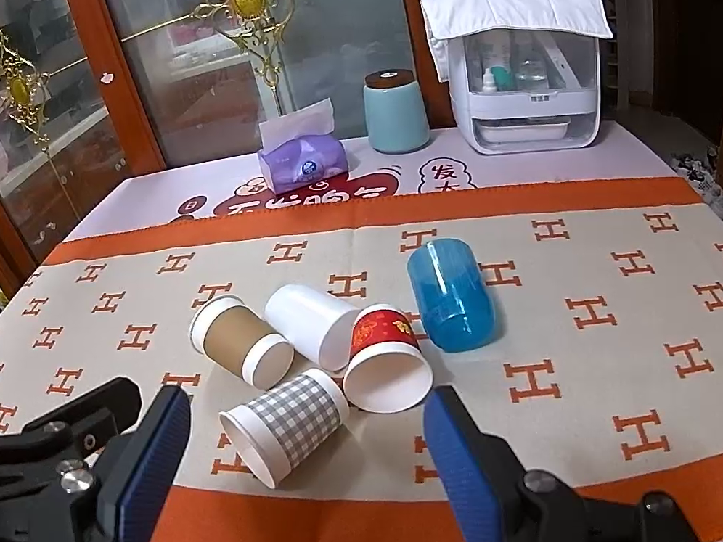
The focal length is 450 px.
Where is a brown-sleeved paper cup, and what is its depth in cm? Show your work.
Pixel: (226, 331)
Edge pixels: (222, 366), (262, 320)
Size in the image = √((262 - 222)² + (366 - 320)²) = 61 px
Physical size ≈ 5.7 cm
Depth = focal length × physical size / size in the image = 450 × 5.7 / 61 = 42.0 cm
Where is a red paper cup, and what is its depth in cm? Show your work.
Pixel: (387, 377)
Edge pixels: (381, 413), (401, 311)
Size in the image = √((401 - 381)² + (413 - 311)²) = 104 px
Physical size ≈ 8.9 cm
Depth = focal length × physical size / size in the image = 450 × 8.9 / 104 = 38.5 cm
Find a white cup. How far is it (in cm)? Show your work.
Pixel: (314, 321)
Edge pixels: (296, 349), (331, 295)
Size in the image = √((331 - 296)² + (349 - 295)²) = 64 px
Physical size ≈ 5.9 cm
Depth = focal length × physical size / size in the image = 450 × 5.9 / 64 = 41.5 cm
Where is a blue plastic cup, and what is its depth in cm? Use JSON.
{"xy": [456, 308], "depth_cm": 36.8}
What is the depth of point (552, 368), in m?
0.349
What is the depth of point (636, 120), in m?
2.289
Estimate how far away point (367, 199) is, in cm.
64.9
